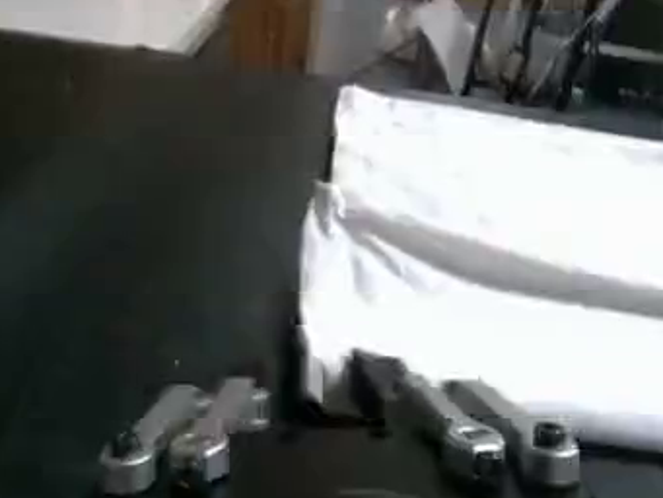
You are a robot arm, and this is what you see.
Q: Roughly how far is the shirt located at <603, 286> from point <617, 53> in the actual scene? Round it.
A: 4.26 m
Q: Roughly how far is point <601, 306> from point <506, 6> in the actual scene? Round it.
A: 3.82 m
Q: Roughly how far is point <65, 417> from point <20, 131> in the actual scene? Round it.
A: 0.23 m
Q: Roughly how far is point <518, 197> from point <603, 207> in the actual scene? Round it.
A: 0.05 m
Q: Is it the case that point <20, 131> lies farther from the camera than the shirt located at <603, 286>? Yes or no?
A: yes
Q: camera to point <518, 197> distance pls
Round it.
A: 0.39 m
